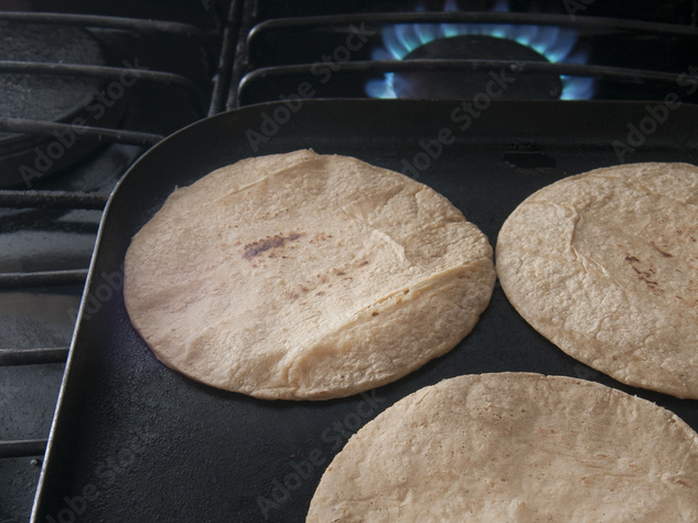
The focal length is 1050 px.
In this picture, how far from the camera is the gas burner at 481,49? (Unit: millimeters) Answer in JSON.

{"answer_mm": 470}

